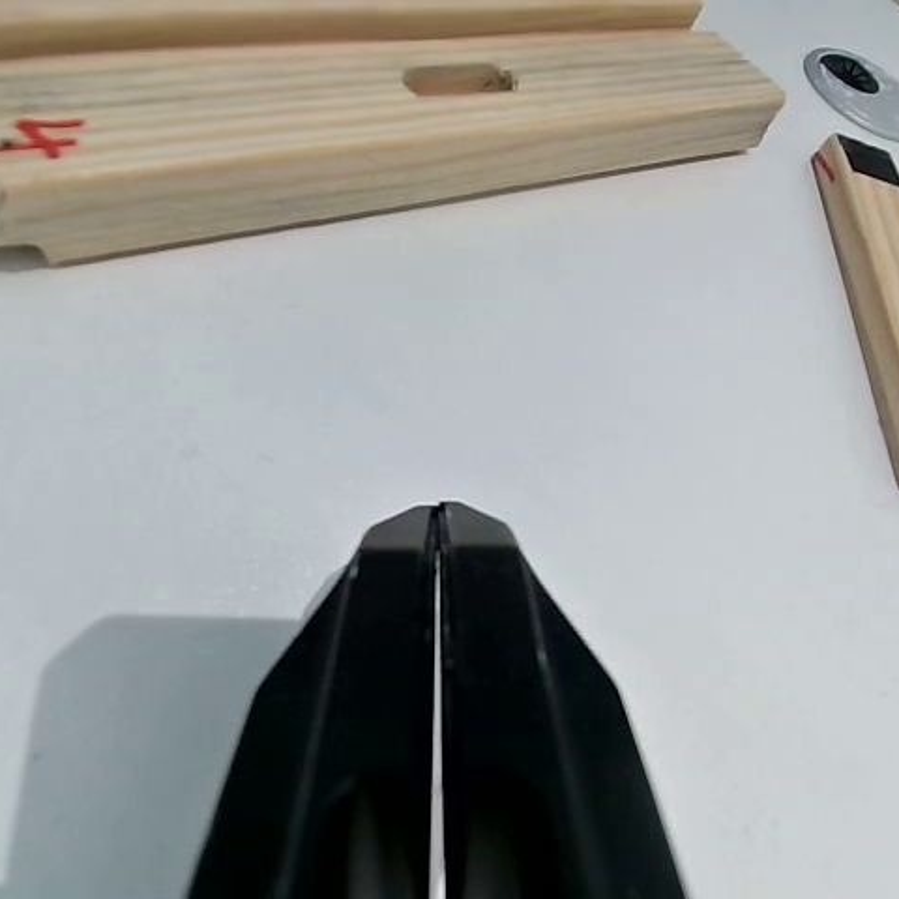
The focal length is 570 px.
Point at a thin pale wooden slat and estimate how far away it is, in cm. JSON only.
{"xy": [203, 145], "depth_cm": 11.5}
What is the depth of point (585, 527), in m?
0.120
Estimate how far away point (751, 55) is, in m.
0.225
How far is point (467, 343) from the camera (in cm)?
13.4
